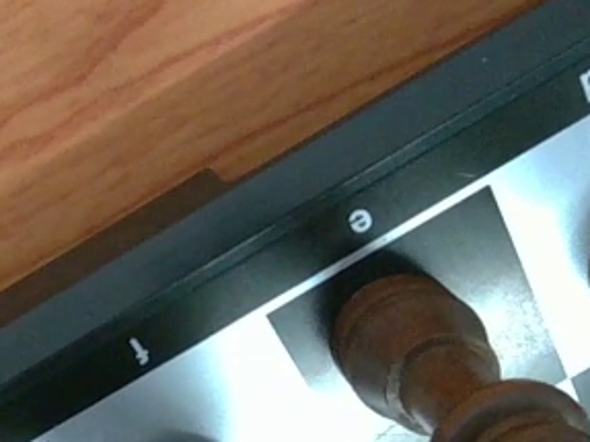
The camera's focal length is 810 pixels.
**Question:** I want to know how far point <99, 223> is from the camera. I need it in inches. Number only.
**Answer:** 4

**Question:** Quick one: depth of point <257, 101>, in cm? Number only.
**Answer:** 11

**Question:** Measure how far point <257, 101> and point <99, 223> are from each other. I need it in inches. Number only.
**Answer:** 1

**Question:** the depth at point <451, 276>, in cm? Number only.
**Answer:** 10

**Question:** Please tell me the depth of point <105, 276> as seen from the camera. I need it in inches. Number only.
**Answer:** 4

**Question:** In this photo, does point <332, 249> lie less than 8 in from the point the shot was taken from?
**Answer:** yes

